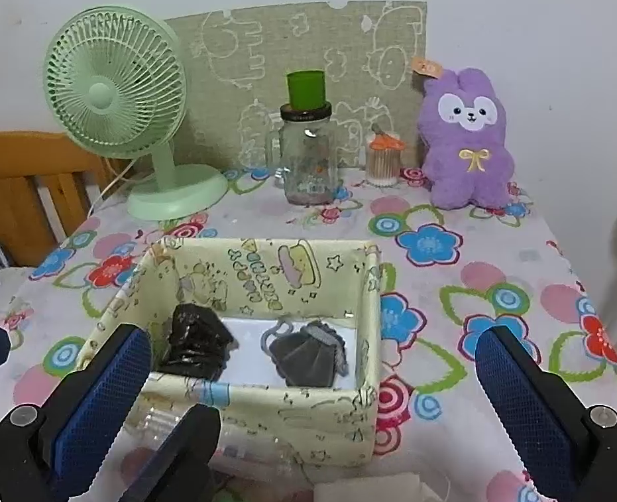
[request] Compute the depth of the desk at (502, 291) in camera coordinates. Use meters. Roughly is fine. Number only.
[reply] 0.41
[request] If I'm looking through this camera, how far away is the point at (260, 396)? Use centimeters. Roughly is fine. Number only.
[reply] 22
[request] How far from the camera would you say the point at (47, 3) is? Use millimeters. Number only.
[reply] 575
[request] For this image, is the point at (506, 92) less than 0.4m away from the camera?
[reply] no
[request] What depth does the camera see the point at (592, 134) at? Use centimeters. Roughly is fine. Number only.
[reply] 60
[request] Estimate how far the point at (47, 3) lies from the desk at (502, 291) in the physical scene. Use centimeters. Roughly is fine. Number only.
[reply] 92
